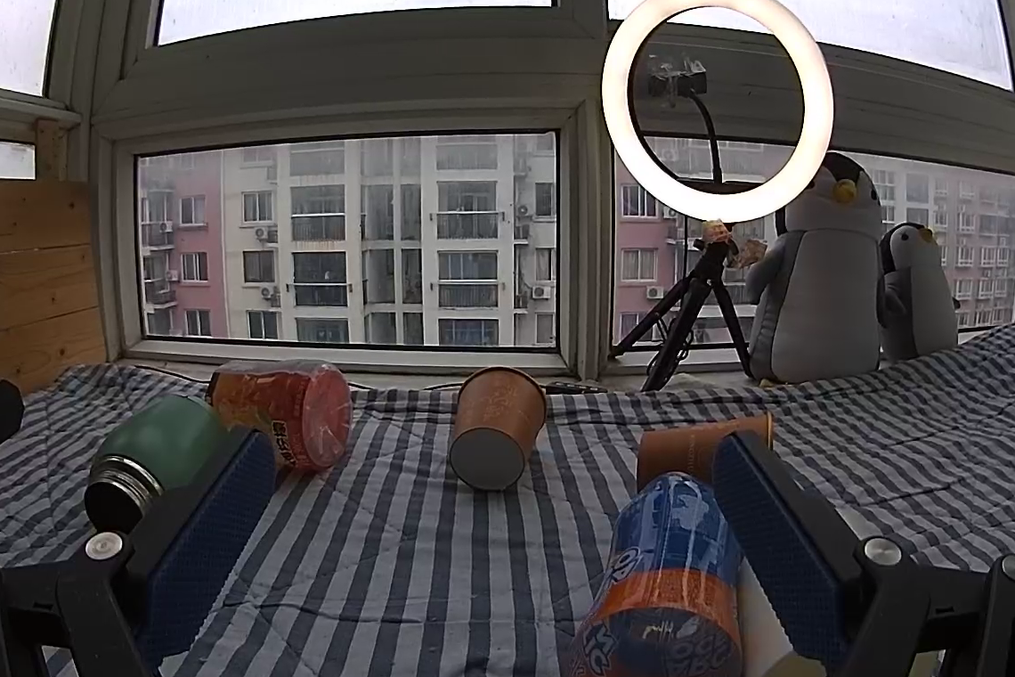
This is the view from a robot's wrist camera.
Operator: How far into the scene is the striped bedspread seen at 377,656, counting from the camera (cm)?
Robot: 20.5 cm
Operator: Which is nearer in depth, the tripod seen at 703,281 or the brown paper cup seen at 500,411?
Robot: The brown paper cup
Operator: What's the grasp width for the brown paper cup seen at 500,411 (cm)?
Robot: 5.9 cm
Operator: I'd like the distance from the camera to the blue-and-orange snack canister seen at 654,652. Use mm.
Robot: 155 mm
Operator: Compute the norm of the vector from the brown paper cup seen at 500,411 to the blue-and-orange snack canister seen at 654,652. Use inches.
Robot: 9.6 in
